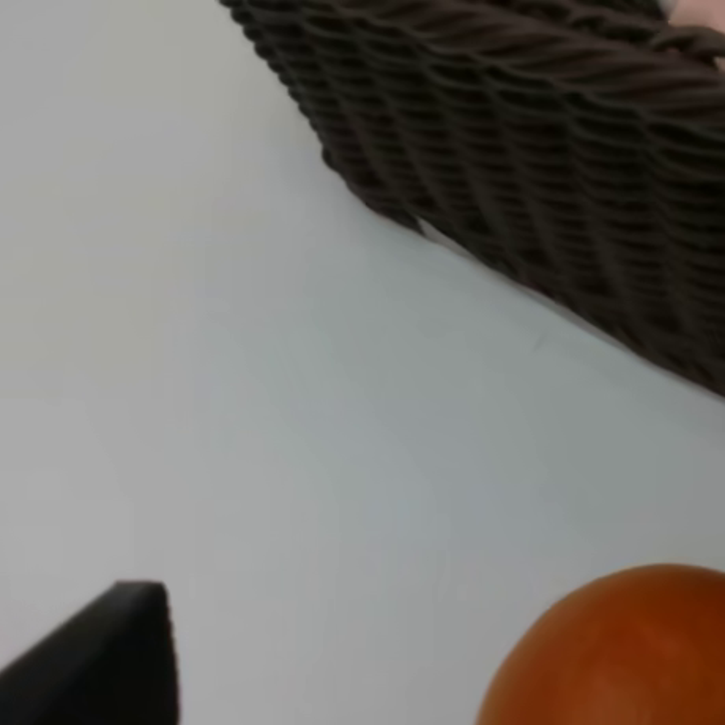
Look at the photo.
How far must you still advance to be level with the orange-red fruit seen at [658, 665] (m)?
0.012m
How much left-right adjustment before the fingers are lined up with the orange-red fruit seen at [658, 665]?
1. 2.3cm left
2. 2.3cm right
2.
